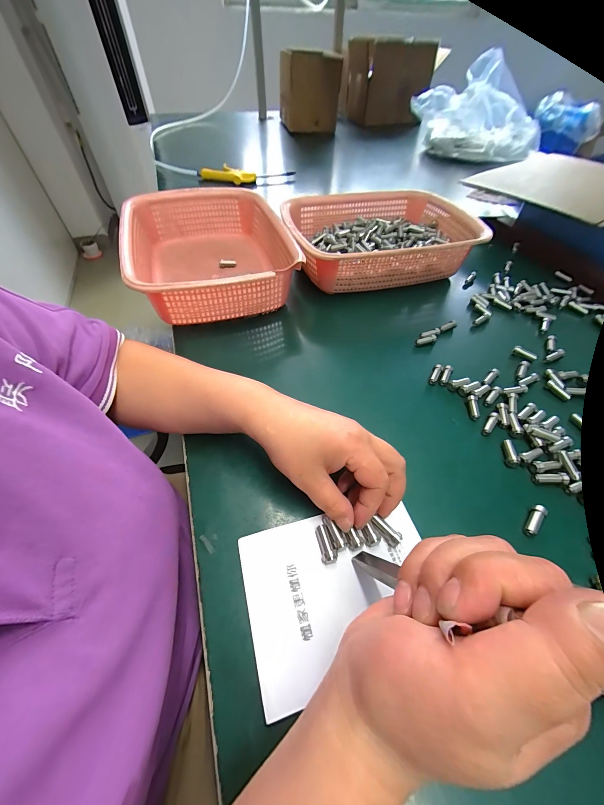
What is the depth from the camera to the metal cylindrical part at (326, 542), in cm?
23.0
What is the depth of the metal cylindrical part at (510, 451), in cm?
28.4
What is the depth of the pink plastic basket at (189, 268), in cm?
44.6
